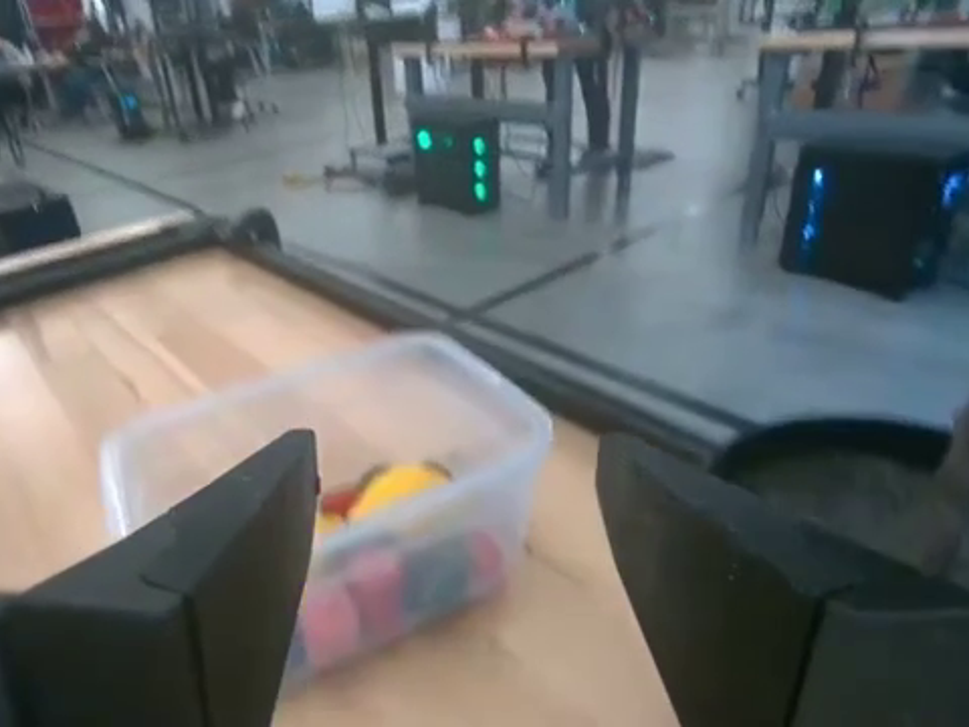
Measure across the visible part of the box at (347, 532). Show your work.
True size ≈ 14.1 cm
Edge pixels: (296, 370), (383, 643)
Size in the image = √((383 − 296)² + (643 − 370)²) = 287 px
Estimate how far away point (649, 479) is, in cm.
9.1
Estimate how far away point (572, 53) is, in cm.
295.0
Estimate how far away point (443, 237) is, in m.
3.258
